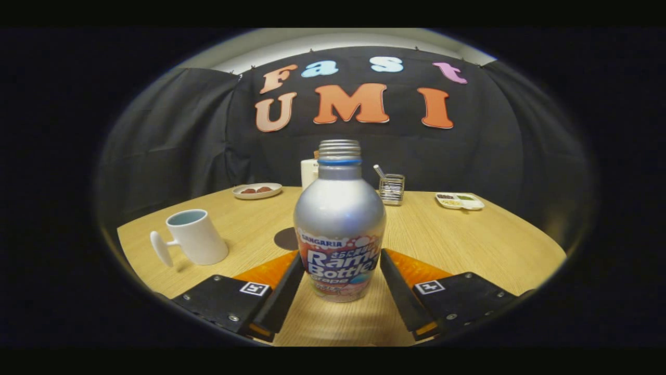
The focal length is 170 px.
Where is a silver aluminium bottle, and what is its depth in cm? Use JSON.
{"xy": [339, 218], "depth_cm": 9.9}
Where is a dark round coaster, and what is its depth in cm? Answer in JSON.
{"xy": [285, 238], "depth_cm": 27.6}
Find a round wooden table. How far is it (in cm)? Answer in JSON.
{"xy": [468, 245], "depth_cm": 22.7}
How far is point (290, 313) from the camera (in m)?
0.122
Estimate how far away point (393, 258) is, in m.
0.126
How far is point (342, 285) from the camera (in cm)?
12.1
